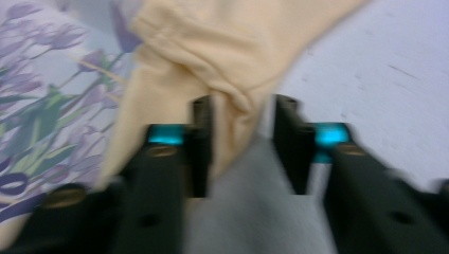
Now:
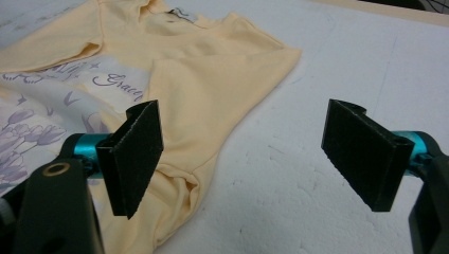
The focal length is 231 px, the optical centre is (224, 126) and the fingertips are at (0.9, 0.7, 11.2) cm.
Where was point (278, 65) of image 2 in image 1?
out of view
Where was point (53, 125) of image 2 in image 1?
[69, 24]
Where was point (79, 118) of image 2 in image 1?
[106, 10]
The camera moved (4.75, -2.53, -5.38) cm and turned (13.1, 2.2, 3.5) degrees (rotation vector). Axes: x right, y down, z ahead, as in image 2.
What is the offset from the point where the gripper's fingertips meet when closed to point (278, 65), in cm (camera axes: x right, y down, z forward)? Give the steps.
Match in image 1: out of view, so can't triangulate
Estimated depth ≈ 23.9 cm
Right of the camera = (x - centre x) * depth / focal length = (278 - 224) * 23.9 / 231 = 5.6 cm
Down from the camera = (y - centre y) * depth / focal length = (65 - 126) * 23.9 / 231 = -6.3 cm
Offset = (right, down, depth) - fingertips = (5.6, -6.3, 23.9) - (0.9, 0.7, 11.2) = (4.7, -7.0, 12.7) cm
Would the fingertips close on that exact spot? no
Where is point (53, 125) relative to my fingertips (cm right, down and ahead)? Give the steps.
Match in image 1: (69, 24)
Lens distortion: small
With the camera's turn undone = (69, 24) rotated by (-13.1, -2.2, -3.5) degrees = (62, 90)
Shift in y = 90 - 125 = -35 px
Pixels from centre = 90 - 126 = -36 px
Depth = (focal length * move down - pixels from centre * move ahead) / shift = (231 * (-2.53) - (-36) * (-5.38)) / (-35) = (-584.43 - 193.68) / (-35) = -778.11 / (-35) = 22.2 cm
Right of the camera ≈ -16.6 cm
Down from the camera ≈ -0.1 cm
Offset = (right, down, depth) - fingertips = (-16.6, -0.1, 22.2) - (0.9, 0.7, 11.2) = (-17.5, -0.8, 11.0) cm
Would the fingertips close on that exact spot? no
